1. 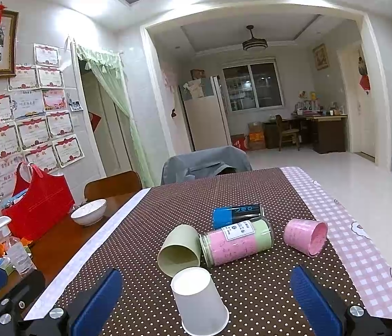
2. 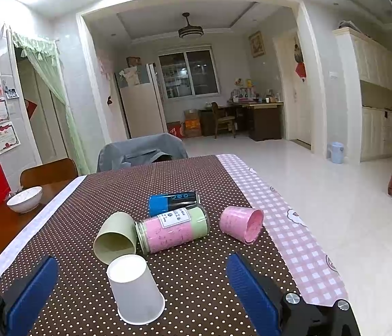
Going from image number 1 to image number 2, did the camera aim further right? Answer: Yes.
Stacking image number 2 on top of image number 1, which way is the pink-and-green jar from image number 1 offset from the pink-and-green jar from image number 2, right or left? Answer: Right.
